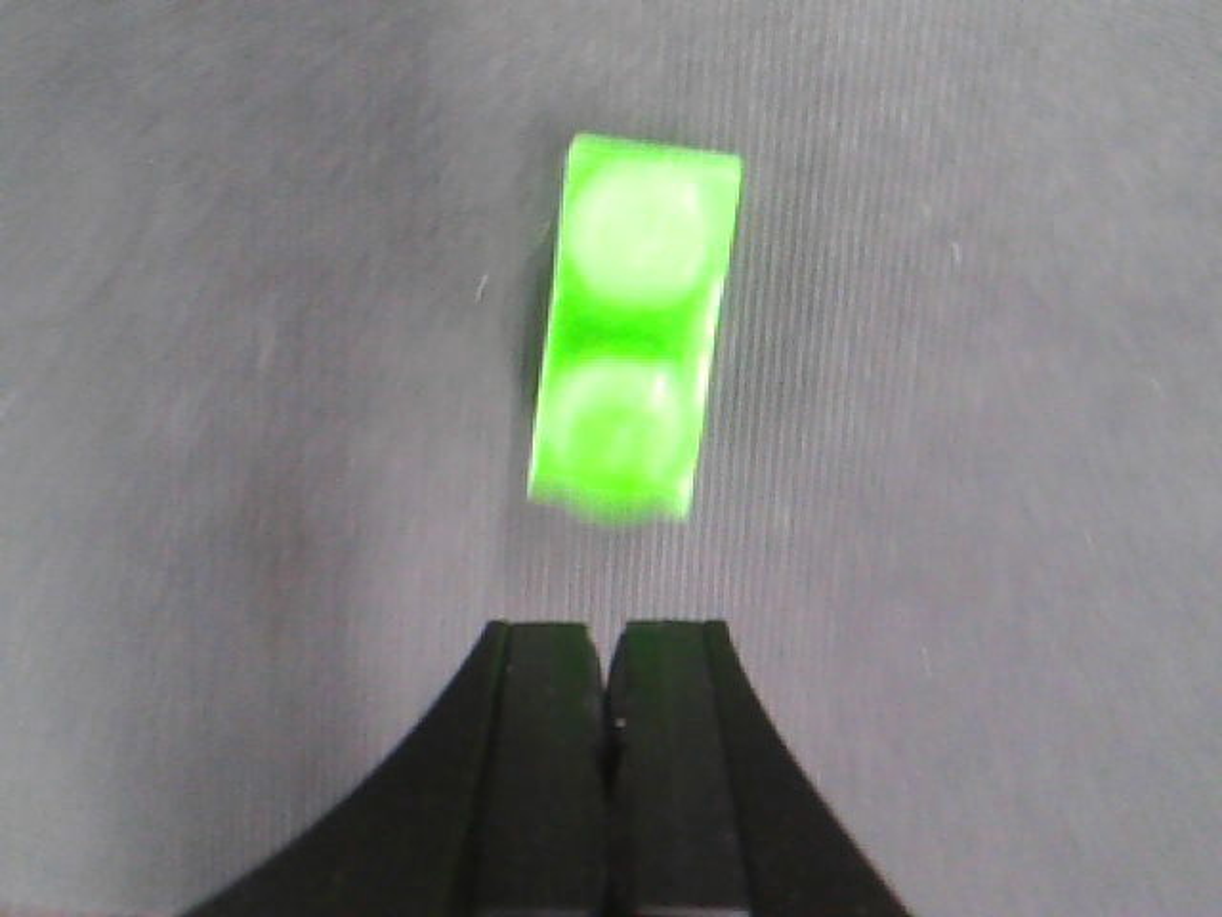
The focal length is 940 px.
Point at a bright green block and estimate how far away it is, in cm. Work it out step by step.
Pixel: (646, 209)
Endpoints: (551, 321), (712, 343)
Span in the image = √((712 - 551)² + (343 - 321)²) = 162 px
Real span ≈ 3.0 cm
Depth = focal length · real span / span in the image = 940 · 3.0 / 162 = 17.4 cm
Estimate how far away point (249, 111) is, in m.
0.20
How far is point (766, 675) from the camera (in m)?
0.22
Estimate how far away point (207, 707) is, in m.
0.23
